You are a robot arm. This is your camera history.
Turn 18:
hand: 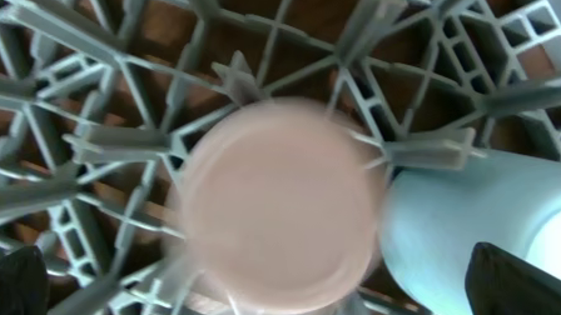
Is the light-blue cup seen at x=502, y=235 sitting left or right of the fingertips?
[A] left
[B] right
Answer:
B
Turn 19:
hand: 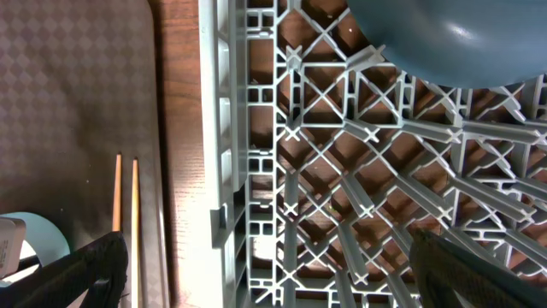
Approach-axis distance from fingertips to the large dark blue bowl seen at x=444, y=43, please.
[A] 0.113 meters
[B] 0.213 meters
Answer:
A
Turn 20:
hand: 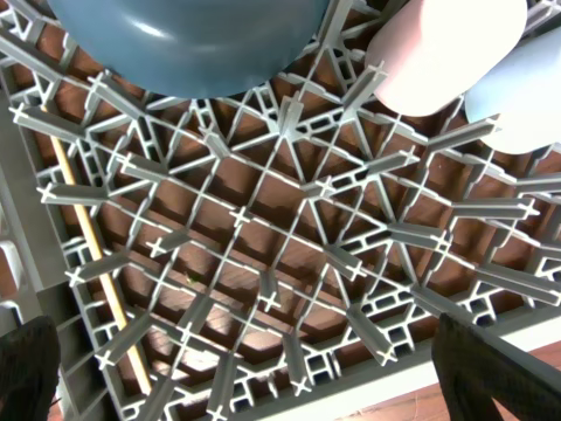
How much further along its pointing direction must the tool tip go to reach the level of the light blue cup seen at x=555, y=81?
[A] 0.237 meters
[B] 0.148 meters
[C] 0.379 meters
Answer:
B
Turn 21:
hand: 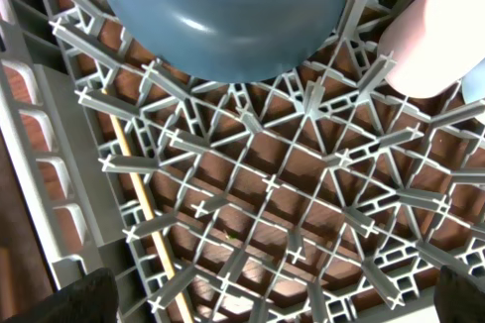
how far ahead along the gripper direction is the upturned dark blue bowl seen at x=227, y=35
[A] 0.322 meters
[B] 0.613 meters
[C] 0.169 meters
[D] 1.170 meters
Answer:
C
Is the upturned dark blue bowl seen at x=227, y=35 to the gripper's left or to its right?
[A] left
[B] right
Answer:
A
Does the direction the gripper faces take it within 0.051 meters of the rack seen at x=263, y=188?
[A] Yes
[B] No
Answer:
B
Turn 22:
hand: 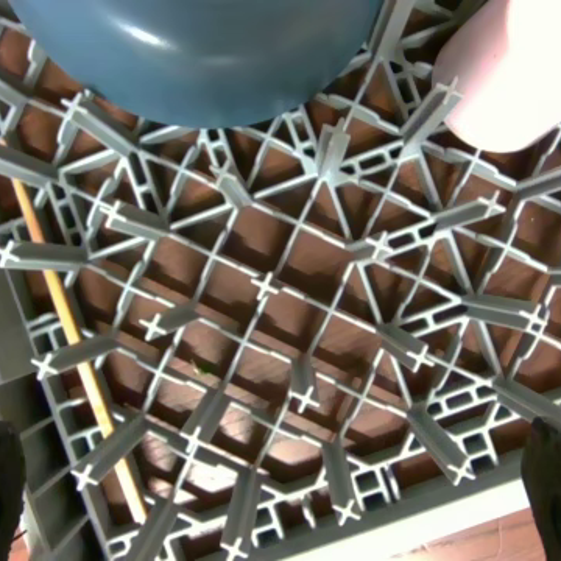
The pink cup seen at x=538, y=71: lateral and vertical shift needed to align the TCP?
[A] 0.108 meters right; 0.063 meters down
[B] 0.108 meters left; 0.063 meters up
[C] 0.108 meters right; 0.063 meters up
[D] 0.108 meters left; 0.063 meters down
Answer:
C
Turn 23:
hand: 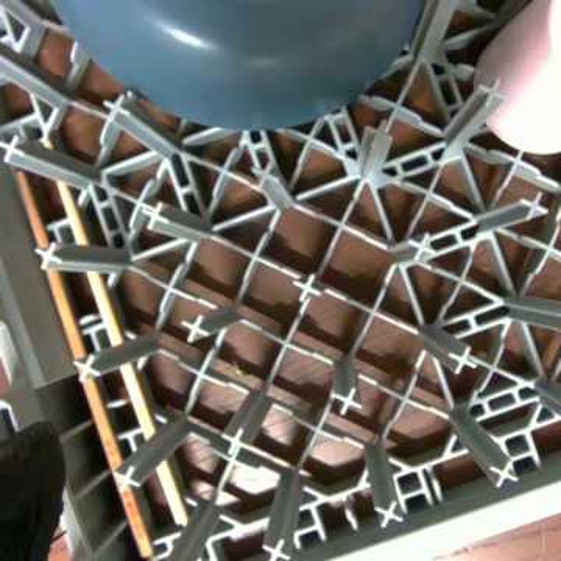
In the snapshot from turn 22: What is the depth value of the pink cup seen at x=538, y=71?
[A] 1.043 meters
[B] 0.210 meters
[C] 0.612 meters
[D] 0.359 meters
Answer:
B
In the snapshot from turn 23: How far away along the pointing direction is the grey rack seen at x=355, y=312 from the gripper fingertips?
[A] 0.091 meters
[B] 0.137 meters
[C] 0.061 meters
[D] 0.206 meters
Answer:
D
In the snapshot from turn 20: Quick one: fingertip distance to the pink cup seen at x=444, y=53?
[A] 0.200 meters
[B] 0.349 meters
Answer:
A
